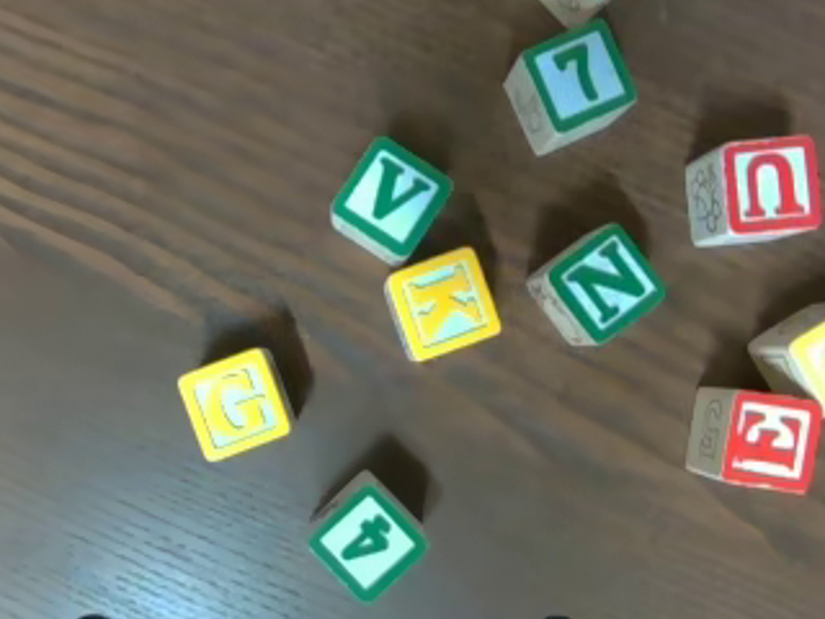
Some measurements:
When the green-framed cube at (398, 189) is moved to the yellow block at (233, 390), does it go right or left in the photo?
left
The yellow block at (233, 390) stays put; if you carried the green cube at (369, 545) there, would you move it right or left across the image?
left
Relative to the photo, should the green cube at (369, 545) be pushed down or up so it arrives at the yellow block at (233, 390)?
up
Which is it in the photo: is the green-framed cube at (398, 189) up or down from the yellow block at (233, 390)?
up
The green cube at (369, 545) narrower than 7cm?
yes
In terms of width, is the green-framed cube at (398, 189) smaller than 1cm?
no
